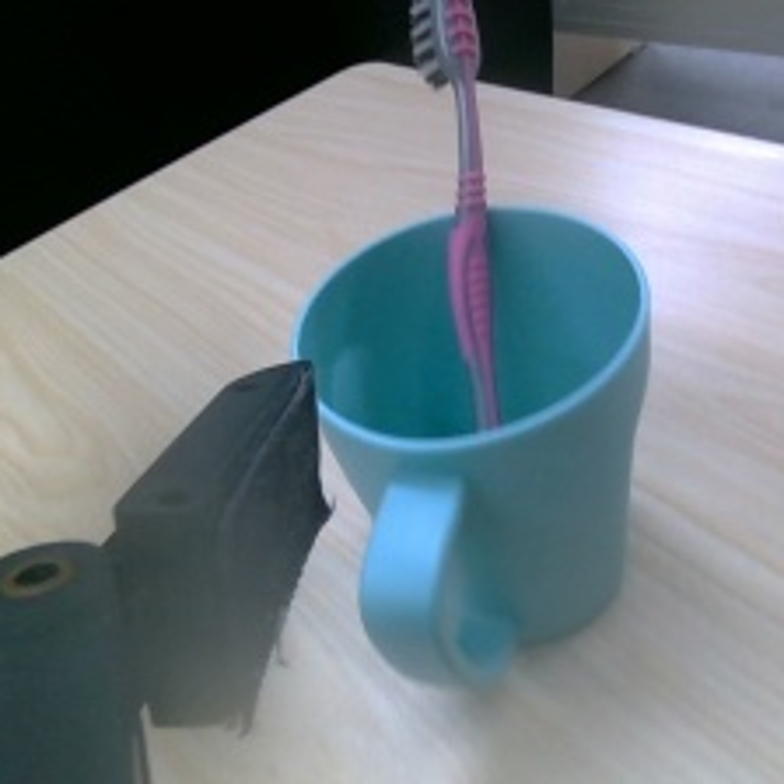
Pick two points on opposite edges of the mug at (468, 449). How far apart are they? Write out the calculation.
Physical span ≈ 6.6 cm
Opposite edges: (352, 479), (637, 407)
Span in the image = √((637 - 352)² + (479 - 407)²) = 294 px
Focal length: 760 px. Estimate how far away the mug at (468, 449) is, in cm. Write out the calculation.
Distance = focal length × physical span / span in the image = 760 × 6.6 / 294 = 17.1 cm
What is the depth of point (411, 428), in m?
0.241
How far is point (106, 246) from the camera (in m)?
0.455
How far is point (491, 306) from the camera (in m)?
0.213
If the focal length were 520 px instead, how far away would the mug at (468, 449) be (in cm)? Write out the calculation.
Distance = focal length × physical span / span in the image = 520 × 6.6 / 294 = 11.7 cm
